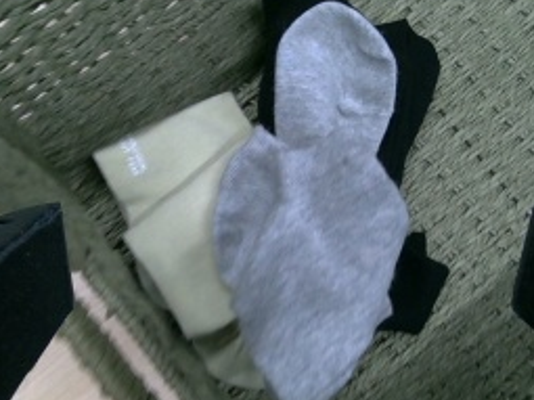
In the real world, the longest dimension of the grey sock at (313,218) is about 15.6 centimetres.
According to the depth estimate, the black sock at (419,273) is 20.4 centimetres from the camera.
